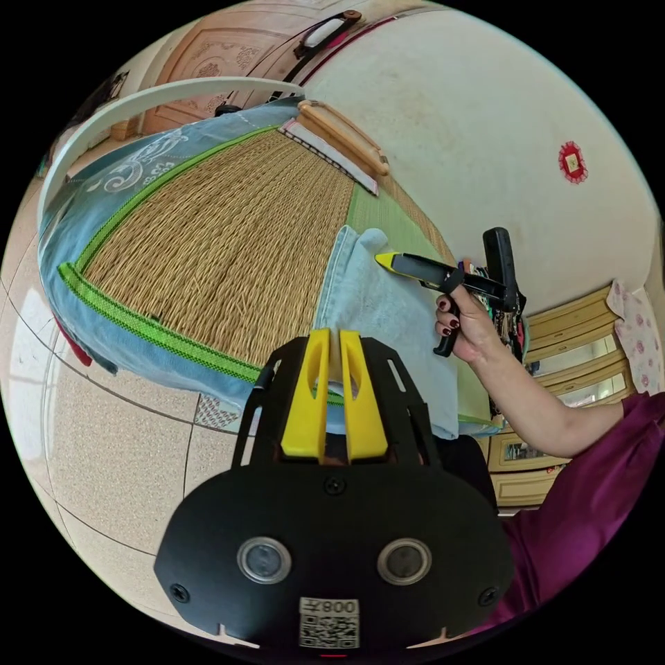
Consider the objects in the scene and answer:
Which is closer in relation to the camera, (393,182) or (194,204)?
(194,204)

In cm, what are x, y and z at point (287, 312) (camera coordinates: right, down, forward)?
(-7.8, -4.2, 30.6)

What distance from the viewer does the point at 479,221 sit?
3.345ft

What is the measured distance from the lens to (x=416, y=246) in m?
0.786

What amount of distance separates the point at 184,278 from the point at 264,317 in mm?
130

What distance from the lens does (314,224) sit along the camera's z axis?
0.406 meters

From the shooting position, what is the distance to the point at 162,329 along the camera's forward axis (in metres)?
0.179

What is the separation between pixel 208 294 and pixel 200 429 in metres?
0.860

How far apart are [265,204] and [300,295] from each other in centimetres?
21.4

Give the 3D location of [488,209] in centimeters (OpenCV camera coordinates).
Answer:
(105.7, -89.8, 91.3)

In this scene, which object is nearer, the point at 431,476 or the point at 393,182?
the point at 431,476

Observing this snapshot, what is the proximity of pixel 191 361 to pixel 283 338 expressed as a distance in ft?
0.449

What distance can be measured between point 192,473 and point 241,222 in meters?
1.063

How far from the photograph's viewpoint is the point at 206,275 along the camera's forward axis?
0.754ft

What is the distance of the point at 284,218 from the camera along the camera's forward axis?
0.351 metres

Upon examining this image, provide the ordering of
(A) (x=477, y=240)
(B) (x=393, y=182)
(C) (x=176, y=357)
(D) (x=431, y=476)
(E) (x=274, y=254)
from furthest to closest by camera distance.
(A) (x=477, y=240), (B) (x=393, y=182), (E) (x=274, y=254), (C) (x=176, y=357), (D) (x=431, y=476)

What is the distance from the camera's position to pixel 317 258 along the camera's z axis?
38.4 cm

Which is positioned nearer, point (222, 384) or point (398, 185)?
point (222, 384)

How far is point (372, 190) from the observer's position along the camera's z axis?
0.634 metres

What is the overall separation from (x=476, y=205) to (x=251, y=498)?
5.328ft

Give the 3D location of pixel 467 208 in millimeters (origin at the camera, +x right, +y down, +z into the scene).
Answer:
(901, -891, 969)

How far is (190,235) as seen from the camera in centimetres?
22.1

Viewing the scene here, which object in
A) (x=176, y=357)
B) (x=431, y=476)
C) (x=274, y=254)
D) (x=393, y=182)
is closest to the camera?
(x=431, y=476)
